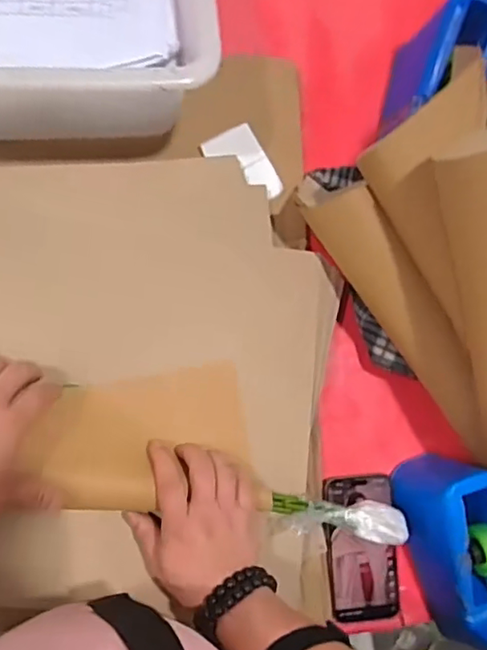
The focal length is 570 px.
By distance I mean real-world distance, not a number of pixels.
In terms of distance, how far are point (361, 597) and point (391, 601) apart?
0.037m

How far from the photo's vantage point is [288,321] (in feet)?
1.978

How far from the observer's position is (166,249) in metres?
0.605

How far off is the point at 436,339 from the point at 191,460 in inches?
10.44

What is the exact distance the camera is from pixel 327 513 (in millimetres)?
561

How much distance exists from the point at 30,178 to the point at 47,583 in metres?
0.401

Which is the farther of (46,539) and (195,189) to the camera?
(195,189)

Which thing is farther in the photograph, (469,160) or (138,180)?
(138,180)

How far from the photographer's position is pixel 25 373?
0.487 m

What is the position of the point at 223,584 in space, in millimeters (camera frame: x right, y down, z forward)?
(-17, 223, 470)

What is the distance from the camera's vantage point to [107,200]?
60.0cm

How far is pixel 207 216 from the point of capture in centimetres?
62.3

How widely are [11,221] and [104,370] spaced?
0.554ft

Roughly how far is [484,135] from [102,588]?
0.531 m

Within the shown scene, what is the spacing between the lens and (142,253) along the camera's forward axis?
0.596 m

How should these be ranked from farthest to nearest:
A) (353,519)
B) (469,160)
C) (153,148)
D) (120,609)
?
(153,148) → (353,519) → (469,160) → (120,609)

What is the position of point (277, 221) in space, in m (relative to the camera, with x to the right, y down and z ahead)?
(0.035, -0.109, 0.647)

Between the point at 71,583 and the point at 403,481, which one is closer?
the point at 71,583

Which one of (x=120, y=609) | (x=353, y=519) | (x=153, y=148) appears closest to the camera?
(x=120, y=609)

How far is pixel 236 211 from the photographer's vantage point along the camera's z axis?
63.0 cm

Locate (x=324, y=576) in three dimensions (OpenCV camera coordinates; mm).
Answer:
(89, 274, 602)

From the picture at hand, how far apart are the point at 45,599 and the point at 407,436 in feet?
1.420

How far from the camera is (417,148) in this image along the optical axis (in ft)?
1.732
